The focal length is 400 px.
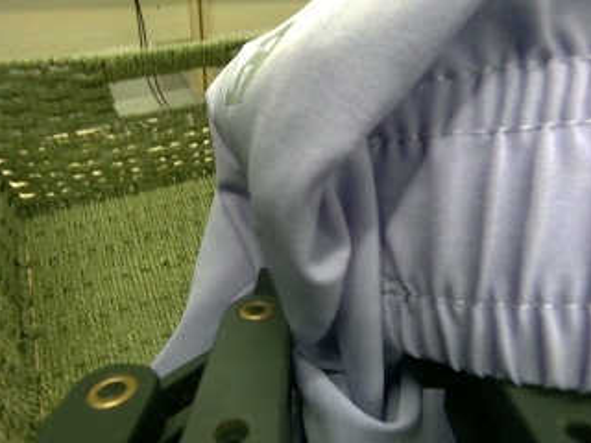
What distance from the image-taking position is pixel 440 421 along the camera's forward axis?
0.237ft

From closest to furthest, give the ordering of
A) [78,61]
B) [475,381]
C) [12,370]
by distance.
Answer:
[475,381]
[12,370]
[78,61]

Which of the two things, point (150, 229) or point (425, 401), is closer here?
point (425, 401)

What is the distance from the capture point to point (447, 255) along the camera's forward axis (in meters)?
0.059

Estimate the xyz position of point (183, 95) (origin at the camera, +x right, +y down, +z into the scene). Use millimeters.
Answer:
(-409, -466, 1484)

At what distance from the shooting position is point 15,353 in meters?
0.217

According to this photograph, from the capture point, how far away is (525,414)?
5.0cm

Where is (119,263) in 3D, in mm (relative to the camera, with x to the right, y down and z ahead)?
(-121, 29, 280)

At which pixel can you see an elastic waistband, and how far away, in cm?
(530, 268), 5.4 cm

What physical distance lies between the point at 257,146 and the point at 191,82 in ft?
5.226

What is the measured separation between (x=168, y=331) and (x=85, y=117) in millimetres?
155

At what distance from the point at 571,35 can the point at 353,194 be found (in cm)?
3.6

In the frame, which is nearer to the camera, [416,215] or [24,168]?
[416,215]

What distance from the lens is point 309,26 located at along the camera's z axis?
0.058m

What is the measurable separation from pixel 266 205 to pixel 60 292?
0.253 meters

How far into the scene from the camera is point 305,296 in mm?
67

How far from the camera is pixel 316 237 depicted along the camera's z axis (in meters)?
0.063

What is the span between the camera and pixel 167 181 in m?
0.329
